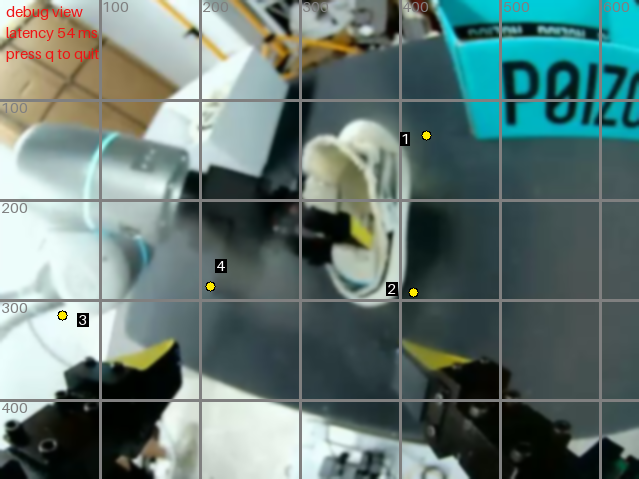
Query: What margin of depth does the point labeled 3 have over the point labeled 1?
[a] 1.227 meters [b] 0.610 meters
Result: [b] 0.610 meters
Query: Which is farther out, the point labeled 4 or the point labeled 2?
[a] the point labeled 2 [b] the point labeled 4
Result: [b] the point labeled 4
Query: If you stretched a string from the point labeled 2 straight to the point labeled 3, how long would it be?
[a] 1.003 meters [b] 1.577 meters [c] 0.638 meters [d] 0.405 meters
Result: [b] 1.577 meters
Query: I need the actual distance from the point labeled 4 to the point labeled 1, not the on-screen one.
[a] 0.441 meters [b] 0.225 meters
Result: [a] 0.441 meters
